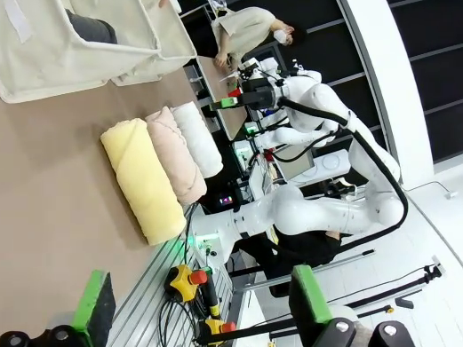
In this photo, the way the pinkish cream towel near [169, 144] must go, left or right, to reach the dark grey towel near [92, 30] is left.
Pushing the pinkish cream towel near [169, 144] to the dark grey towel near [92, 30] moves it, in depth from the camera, closer
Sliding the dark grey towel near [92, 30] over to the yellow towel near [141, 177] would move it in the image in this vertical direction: down.
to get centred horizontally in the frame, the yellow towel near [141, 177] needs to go right.
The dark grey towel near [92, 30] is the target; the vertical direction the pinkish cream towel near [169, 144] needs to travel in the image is up.
